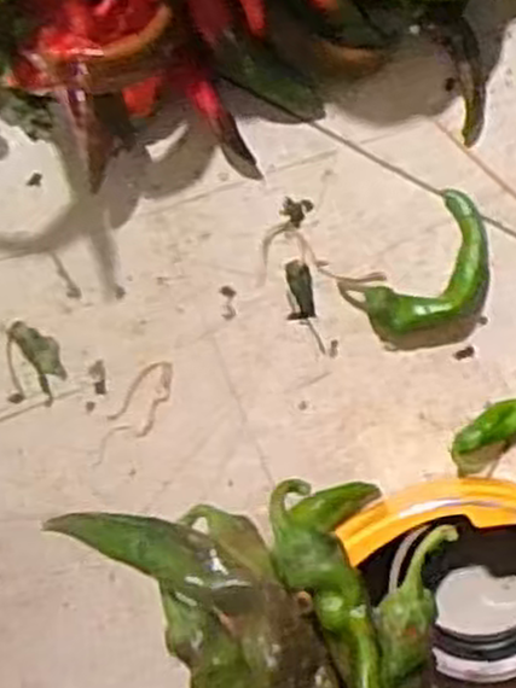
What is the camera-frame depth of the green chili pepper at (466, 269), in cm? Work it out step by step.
Opposite edges: (483, 221), (374, 332)
Physical span across the view ≈ 7.6 cm
Span in pixels = √((483 − 374)² + (332 − 221)²) = 156 px
Focal length ≈ 960 px
Distance = focal length × physical span / span in pixels = 960 × 7.6 / 156 = 46.8 cm
